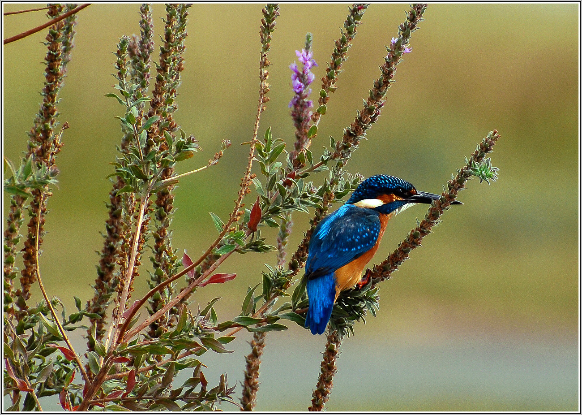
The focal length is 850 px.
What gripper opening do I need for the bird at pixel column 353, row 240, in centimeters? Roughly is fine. about 5 cm
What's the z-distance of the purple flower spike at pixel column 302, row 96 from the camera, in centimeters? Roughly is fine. about 52 cm
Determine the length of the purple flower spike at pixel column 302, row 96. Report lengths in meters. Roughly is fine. about 0.08 m
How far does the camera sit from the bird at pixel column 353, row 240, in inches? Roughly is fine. about 25 in
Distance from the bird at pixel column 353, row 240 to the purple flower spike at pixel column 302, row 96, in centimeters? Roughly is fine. about 14 cm
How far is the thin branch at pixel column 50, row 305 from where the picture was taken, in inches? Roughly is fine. about 18 in
